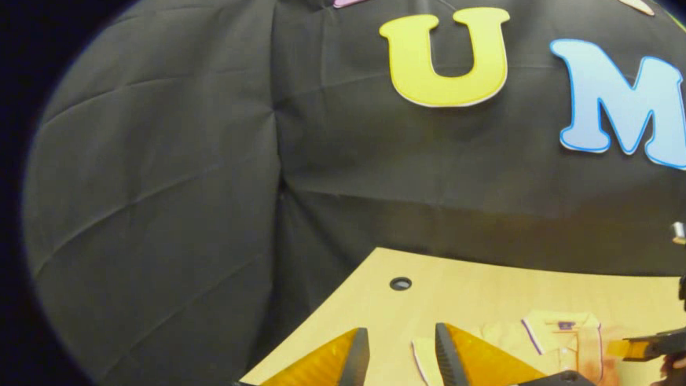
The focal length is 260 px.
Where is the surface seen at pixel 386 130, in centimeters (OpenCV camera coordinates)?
(12.5, -22.1, 74.3)

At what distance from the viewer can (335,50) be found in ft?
2.874

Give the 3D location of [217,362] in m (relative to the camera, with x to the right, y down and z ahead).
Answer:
(-0.565, 0.726, 0.701)

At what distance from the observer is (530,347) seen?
0.945ft

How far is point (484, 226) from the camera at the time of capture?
1.921 feet

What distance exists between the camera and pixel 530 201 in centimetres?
49.2

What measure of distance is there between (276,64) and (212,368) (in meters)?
1.547

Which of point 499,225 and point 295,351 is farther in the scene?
point 499,225

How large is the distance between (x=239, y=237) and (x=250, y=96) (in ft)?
2.314

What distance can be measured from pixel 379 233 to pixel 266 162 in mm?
605

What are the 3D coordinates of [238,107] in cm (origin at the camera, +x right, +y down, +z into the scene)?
(-47.8, -43.1, 99.5)

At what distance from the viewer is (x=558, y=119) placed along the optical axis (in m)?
0.418

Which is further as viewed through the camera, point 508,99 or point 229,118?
point 229,118

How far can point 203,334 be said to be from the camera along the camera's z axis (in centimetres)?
70.3

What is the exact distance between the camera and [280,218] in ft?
3.524

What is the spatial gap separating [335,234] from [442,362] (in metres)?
0.838

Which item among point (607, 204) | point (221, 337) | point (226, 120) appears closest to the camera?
point (607, 204)

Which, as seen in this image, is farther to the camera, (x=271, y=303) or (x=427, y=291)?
(x=271, y=303)

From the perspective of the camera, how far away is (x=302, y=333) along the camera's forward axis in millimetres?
465

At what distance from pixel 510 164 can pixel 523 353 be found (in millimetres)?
499

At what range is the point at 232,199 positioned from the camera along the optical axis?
3.024 ft

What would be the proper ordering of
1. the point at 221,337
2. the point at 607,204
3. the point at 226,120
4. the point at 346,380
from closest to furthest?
the point at 346,380, the point at 607,204, the point at 221,337, the point at 226,120

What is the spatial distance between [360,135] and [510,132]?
18.23 inches
